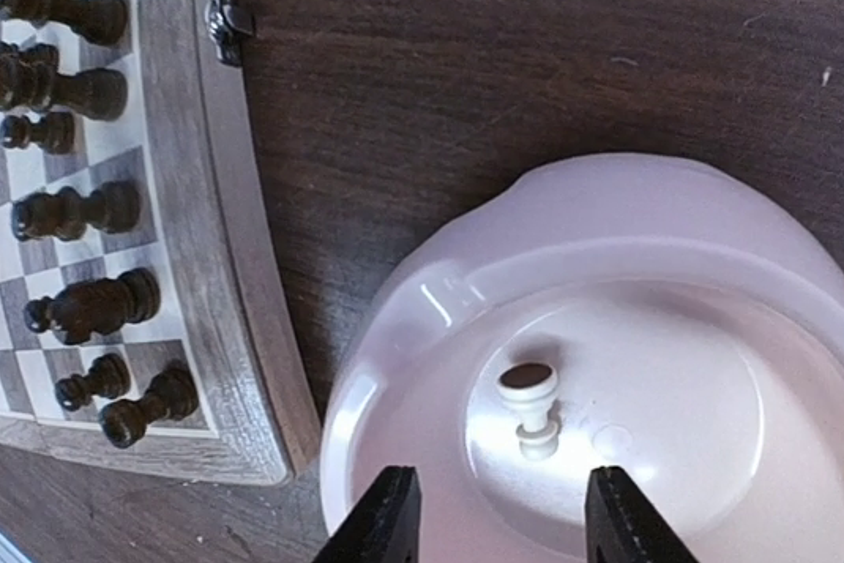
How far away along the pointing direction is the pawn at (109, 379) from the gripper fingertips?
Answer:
0.044 meters
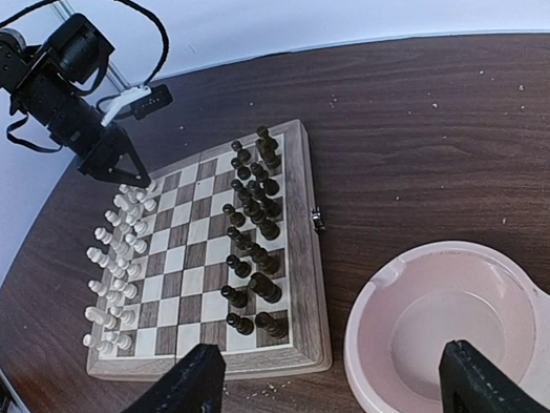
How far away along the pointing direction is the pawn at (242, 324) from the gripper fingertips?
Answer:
0.136 meters
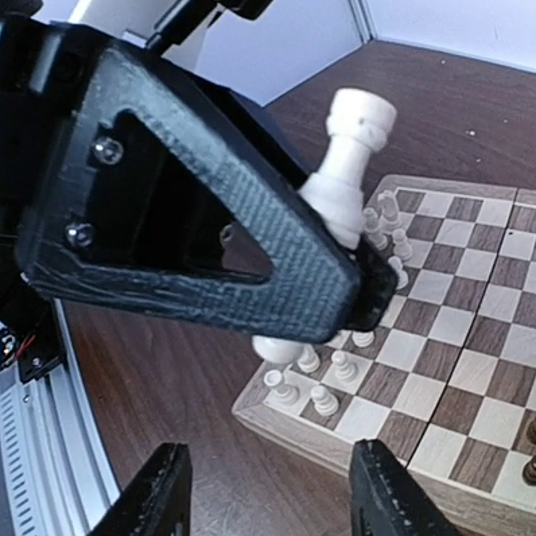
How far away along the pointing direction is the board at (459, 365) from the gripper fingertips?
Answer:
0.161 meters
